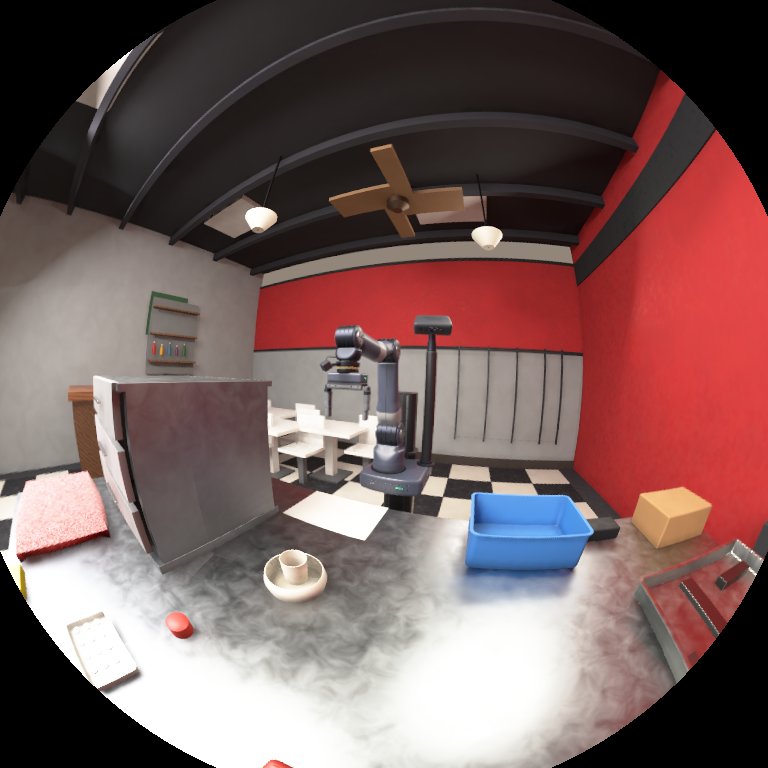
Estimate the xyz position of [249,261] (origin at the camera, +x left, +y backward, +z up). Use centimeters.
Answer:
(293.1, -451.6, 267.0)

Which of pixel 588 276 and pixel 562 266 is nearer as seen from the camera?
pixel 588 276

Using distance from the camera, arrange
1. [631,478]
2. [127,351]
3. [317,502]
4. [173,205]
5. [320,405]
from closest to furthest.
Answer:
[317,502], [631,478], [173,205], [127,351], [320,405]

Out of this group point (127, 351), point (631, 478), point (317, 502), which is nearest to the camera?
point (317, 502)

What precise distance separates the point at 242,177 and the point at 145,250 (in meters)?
2.321

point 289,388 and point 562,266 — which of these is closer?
point 562,266

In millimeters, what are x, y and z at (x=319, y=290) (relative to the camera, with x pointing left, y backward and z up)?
(1286, -4692, 1865)

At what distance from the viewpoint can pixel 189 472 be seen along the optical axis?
492 millimetres

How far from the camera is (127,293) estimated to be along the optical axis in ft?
7.646

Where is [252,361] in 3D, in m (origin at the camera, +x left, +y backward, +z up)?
(3.064, -5.326, 0.524)

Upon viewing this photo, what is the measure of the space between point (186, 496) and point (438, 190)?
9.513 feet

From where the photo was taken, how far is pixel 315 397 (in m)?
4.745

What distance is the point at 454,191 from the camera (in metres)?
1.940

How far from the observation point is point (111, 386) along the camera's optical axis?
316mm

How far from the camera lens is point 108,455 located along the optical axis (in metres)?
0.398

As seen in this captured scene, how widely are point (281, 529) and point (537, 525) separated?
913mm

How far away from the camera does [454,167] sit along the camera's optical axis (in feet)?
6.687

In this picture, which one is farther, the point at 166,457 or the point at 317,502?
the point at 317,502

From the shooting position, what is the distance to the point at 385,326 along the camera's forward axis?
13.915ft

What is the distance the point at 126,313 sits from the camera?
238.6cm

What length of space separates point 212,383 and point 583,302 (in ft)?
14.814

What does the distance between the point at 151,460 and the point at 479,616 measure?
0.832m

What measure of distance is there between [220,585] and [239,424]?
1.552 ft
